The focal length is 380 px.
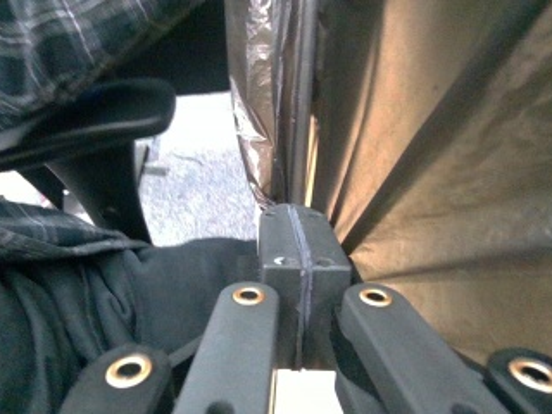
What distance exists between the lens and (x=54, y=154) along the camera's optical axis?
0.35 metres

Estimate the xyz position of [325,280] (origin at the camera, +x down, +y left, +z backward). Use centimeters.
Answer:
(1.6, -1.1, -8.3)

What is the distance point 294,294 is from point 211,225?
1.12 metres

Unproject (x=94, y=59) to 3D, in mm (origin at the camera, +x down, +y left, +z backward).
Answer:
(-125, 154, -306)

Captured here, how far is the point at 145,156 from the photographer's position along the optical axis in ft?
4.76

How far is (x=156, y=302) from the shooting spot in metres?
0.30

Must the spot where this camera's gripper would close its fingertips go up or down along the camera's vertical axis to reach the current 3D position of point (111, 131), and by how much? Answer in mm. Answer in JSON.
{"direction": "up", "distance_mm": 77}

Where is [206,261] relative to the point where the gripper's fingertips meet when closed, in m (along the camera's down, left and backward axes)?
(0.040, 0.061, -0.205)

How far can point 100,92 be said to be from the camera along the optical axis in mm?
355

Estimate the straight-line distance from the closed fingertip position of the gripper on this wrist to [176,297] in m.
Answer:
0.21

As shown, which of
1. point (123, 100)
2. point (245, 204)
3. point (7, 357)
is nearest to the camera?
point (7, 357)

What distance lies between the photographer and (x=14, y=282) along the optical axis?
0.917 feet

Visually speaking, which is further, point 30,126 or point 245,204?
point 245,204

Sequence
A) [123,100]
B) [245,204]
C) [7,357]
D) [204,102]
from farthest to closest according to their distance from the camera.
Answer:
[204,102] > [245,204] > [123,100] > [7,357]

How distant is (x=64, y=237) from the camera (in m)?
0.32

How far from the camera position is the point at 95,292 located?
1.013 feet

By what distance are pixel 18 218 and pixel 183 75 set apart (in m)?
1.06

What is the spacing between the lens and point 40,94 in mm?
308

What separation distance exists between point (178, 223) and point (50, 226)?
89.5 cm

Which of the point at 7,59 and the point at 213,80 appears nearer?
the point at 7,59

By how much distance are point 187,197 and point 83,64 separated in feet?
3.23

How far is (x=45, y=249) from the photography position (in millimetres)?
293

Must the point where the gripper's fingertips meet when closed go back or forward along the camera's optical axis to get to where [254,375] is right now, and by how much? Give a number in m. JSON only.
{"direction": "back", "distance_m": 0.060}

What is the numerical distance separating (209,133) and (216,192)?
0.33 metres

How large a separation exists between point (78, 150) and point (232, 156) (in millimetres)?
1035

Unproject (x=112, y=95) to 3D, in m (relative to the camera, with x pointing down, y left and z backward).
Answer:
(-0.108, 0.158, -0.352)
